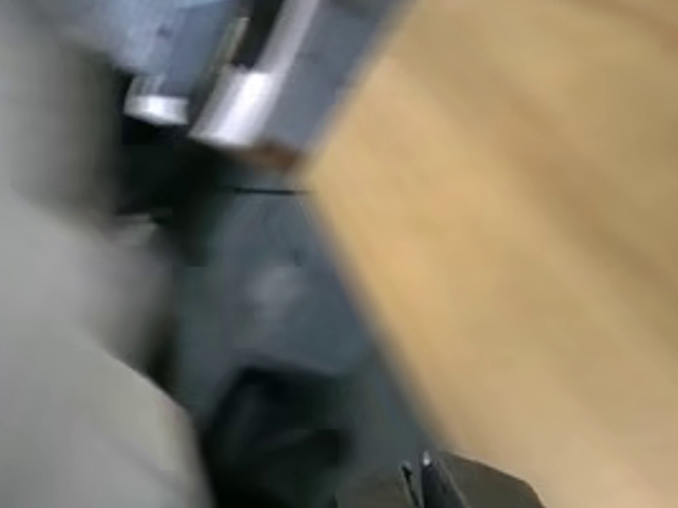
[request] Between the spot at (x=595, y=354) and the spot at (x=544, y=189), which is at greater depth? Answer in a sentence.
[reply] Of the spot at (x=595, y=354) and the spot at (x=544, y=189), the more remote from the camera is the spot at (x=544, y=189).
[request] Is the spot at (x=648, y=148) nearer the camera than the spot at (x=557, y=115), or is it the reverse? Answer in a sentence.
[reply] Between the spot at (x=648, y=148) and the spot at (x=557, y=115), the one that comes first in depth is the spot at (x=648, y=148).
[request] Using depth, how far is the spot at (x=557, y=115) from the spot at (x=648, y=148)? Answer in a sentence.
[reply] The direct distance between the spot at (x=557, y=115) and the spot at (x=648, y=148) works out to 0.074 metres.
[request] Can you tell how far the spot at (x=638, y=374) is from the camera? Use a full sentence.
[reply] The distance between the camera and the spot at (x=638, y=374) comes out to 0.361 metres.
[request] Find out if the spot at (x=554, y=463) is farther than 0.8 metres from the camera
[reply] No
[request] the depth at the spot at (x=610, y=359)? Answer in a sentence.
[reply] By my estimate, the spot at (x=610, y=359) is 0.376 metres from the camera.
